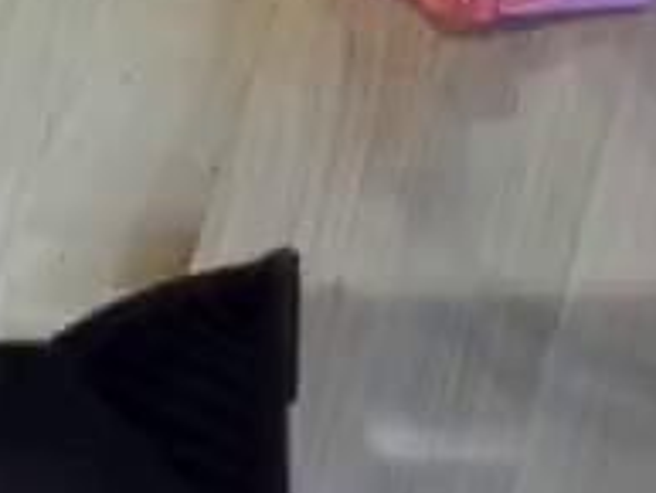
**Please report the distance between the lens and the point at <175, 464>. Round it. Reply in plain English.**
The distance from the camera to the point at <175, 464> is 0.15 m.

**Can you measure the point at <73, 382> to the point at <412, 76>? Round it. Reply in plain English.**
In the real scene, the point at <73, 382> and the point at <412, 76> are separated by 0.18 m, point to point.

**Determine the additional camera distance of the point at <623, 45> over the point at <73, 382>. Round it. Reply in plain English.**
The front-to-back separation from the point at <73, 382> back to the point at <623, 45> is 0.15 m.

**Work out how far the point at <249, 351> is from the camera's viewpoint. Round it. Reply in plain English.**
The point at <249, 351> lies at roughly 0.17 m from the camera.

